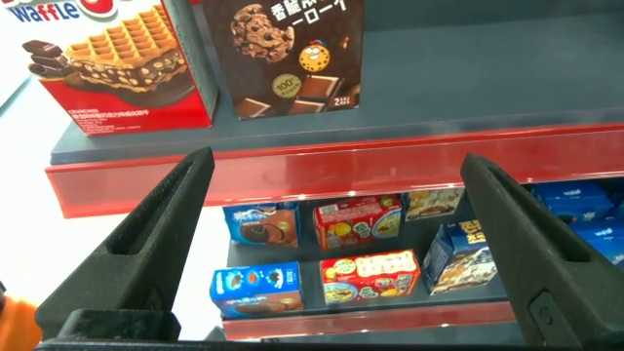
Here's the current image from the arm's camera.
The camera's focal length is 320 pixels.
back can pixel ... Not in frame.
the cookie box @ column 289, row 54 range from camera ... 19.3 cm.
Euclidean distance pixel column 496, row 76 to pixel column 424, row 250 ... 38.4 cm.
pixel column 500, row 35 camera range ... 28.7 cm.
